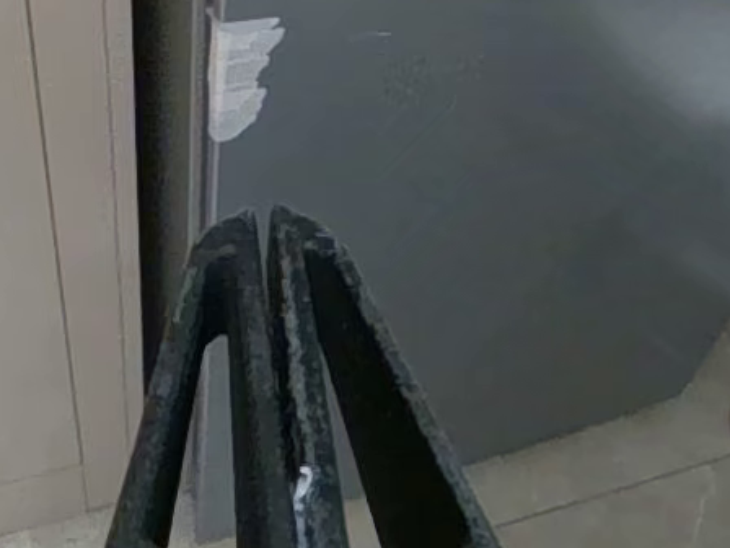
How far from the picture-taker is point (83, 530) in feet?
3.821

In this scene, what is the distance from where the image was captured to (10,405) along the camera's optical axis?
0.971 m

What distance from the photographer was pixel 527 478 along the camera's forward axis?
4.255ft

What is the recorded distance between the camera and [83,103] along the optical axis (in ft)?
2.457

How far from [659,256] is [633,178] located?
150mm

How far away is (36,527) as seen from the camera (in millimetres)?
1156

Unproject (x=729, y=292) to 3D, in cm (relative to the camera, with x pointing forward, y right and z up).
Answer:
(122.5, 37.5, -2.1)

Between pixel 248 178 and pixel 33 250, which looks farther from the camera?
pixel 33 250

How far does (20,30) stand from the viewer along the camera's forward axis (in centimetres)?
67.8

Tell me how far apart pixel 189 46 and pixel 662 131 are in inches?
16.70

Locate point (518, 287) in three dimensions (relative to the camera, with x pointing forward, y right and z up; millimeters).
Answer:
(1024, 133, -13)

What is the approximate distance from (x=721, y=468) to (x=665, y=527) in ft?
0.389

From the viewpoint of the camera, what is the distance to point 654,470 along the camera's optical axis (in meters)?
1.328

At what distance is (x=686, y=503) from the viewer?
130.5cm

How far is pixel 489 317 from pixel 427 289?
0.105m

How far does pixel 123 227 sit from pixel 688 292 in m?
0.617

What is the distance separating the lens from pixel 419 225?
0.884 meters

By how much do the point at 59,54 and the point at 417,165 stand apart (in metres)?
0.278

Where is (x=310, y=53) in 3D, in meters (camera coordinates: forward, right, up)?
(0.692, -0.038, 0.141)
